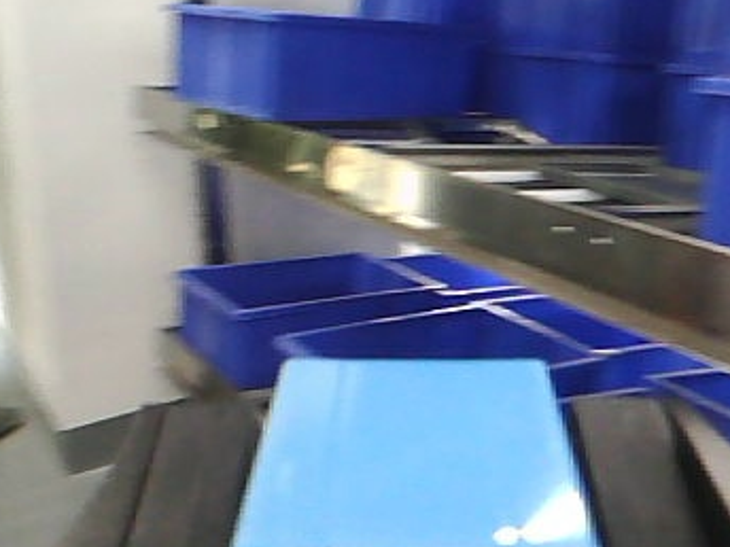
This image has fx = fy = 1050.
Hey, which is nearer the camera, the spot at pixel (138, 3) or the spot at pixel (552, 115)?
The spot at pixel (552, 115), it seems.
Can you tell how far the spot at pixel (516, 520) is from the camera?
Depth: 0.086 m.
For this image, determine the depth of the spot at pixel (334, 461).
It's 0.094 m away.
